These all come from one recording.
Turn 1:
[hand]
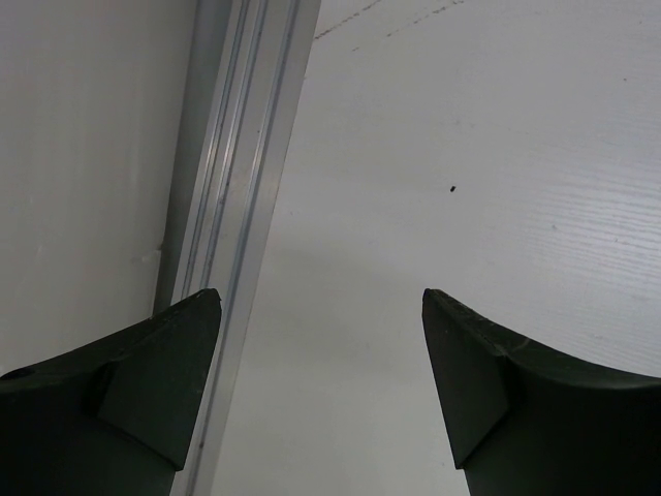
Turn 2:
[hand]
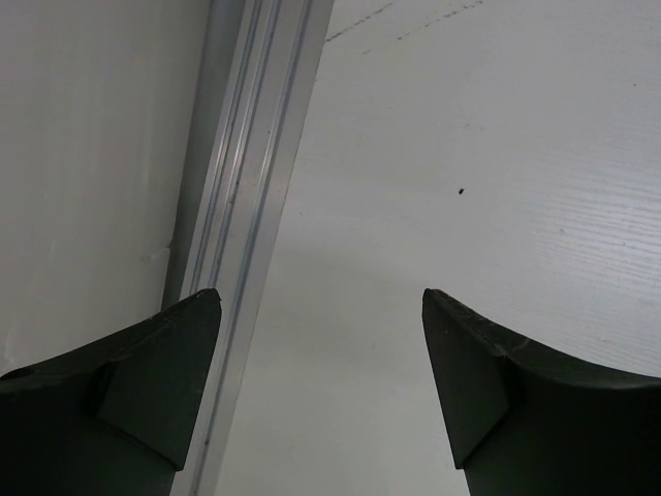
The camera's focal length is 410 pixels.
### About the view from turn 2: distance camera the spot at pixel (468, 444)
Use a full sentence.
The camera is separated from the spot at pixel (468, 444) by 3.9 inches.

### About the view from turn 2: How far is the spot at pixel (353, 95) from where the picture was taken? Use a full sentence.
From where the picture was taken, the spot at pixel (353, 95) is about 12.4 inches away.

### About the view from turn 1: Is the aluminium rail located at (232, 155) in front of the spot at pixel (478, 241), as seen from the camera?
No.

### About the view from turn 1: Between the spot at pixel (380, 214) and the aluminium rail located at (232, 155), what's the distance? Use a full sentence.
In the real scene, the spot at pixel (380, 214) and the aluminium rail located at (232, 155) are separated by 6.0 inches, point to point.

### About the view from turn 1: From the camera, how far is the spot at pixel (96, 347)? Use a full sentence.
In camera coordinates, the spot at pixel (96, 347) has a depth of 3.6 inches.

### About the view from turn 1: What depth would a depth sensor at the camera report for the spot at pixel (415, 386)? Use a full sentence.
The scene depth at the spot at pixel (415, 386) is 11.8 inches.

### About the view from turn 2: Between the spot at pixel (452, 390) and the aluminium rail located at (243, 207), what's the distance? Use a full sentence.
From the spot at pixel (452, 390) to the aluminium rail located at (243, 207) it is 11.4 inches.

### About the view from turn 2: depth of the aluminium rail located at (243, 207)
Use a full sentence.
Looking through the camera, the aluminium rail located at (243, 207) is about 14.4 inches away.

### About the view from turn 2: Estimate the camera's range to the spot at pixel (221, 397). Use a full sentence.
The distance between the lens and the spot at pixel (221, 397) is 14.7 inches.

